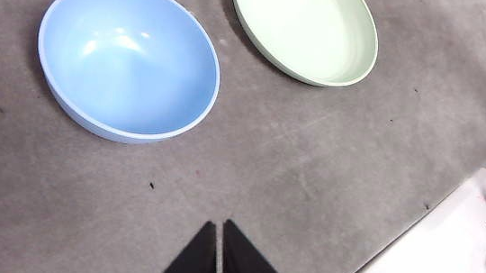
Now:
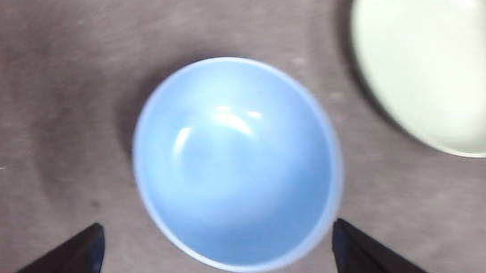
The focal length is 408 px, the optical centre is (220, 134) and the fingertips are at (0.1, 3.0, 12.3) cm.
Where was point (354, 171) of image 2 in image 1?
[239, 99]
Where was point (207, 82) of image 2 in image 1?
[103, 1]
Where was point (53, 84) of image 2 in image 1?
out of view
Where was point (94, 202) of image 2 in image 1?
[1, 108]
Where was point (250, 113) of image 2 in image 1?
[143, 33]
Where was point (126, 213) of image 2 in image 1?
[32, 119]
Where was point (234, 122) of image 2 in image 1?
[129, 43]
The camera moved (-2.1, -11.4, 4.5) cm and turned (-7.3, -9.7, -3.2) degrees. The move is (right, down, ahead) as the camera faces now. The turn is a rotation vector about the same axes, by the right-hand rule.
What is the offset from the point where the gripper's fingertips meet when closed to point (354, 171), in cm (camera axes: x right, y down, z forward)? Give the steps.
Same point in image 1: (239, 99)
Lens distortion: small
Without the rotation = (239, 99) rotated by (7.3, 9.7, 3.2) degrees = (314, 47)
Disparity in y = 47 - 171 = -124 px
Pixels from centre = 47 - 134 = -87 px
Depth = (focal length * move down - pixels from centre * move ahead) / disparity = (408 * (-11.4) - (-87) * 4.5) / (-124) = (-4651.2 - (-391.5)) / (-124) = -4259.7 / (-124) = 34.4 cm
Right of the camera = (x - centre x) * depth / focal length = (354 - 220) * 34.4 / 408 = 11.3 cm
Down from the camera = (y - centre y) * depth / focal length = (171 - 134) * 34.4 / 408 = 3.1 cm
From the fingertips = (right, down, depth) - fingertips = (11.3, 3.1, 34.4) - (0.1, 3.0, 12.3) = (11.2, 0.1, 22.1) cm
Between the fingers? no
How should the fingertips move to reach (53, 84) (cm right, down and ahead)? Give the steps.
Same point in image 1: out of view, so can't triangulate
Depth ≈ 28.9 cm
Right of the camera = (x - centre x) * depth / focal length = (53 - 220) * 28.9 / 408 = -11.8 cm
Down from the camera = (y - centre y) * depth / focal length = (84 - 134) * 28.9 / 408 = -3.5 cm
From the fingertips = (right, down, depth) - fingertips = (-11.8, -3.5, 28.9) - (0.1, 3.0, 12.3) = (-11.9, -6.5, 16.6) cm
Between the fingers? no
